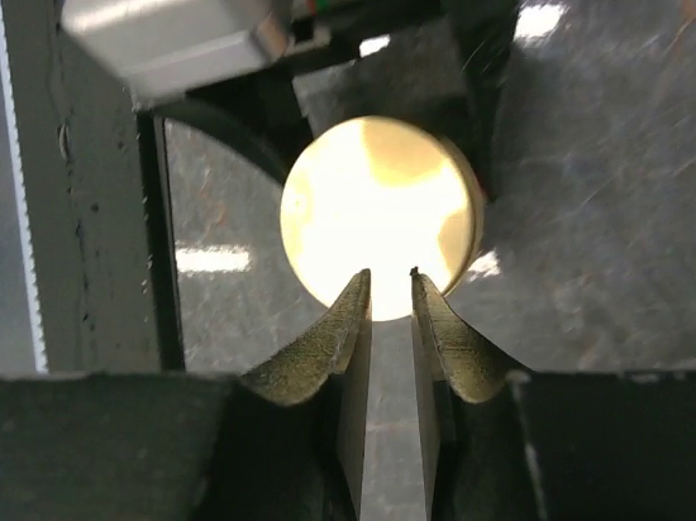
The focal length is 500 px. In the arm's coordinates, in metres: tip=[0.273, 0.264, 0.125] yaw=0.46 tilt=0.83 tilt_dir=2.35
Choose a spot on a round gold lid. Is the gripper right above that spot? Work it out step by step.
Round gold lid: pixel (381, 199)
Where the gripper would land: (430, 264)
Offset right in the picture ≈ -0.019 m
Offset up in the picture ≈ 0.025 m
Picture right, in the arm's axes = (cos(yaw), sin(yaw)) = (cos(0.46), sin(0.46)) = (0.896, 0.444)
Picture up, in the arm's axes = (-sin(yaw), cos(yaw)) = (-0.444, 0.896)
Move = offset right × picture right + offset up × picture up = -0.019 × (0.896, 0.444) + 0.025 × (-0.444, 0.896) = (-0.028, 0.014) m
Target = tip + move = (0.273, 0.264) + (-0.028, 0.014) = (0.245, 0.278) m
Distance to move = √((-0.028)² + 0.014²) = 0.031 m
Lined up (within 0.02 m)? 0.031 ≥ 0.02, so no
